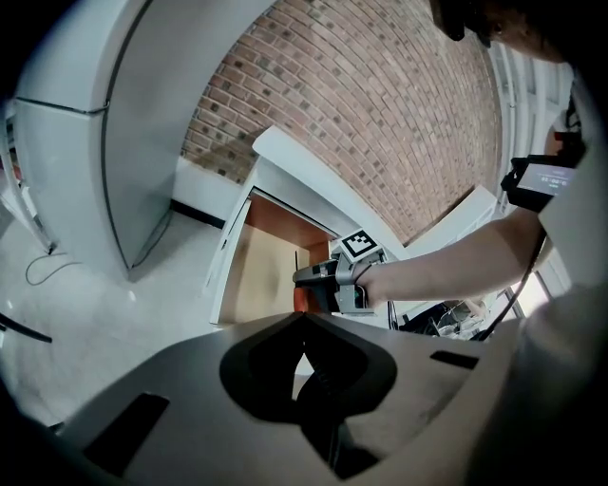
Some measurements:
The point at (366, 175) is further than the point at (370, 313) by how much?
Roughly 66.6 cm.
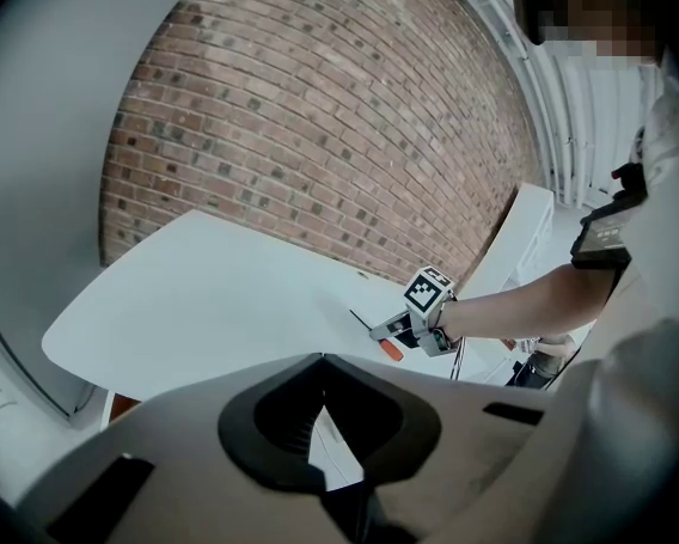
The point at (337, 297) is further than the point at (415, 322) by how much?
Roughly 20.0 cm.
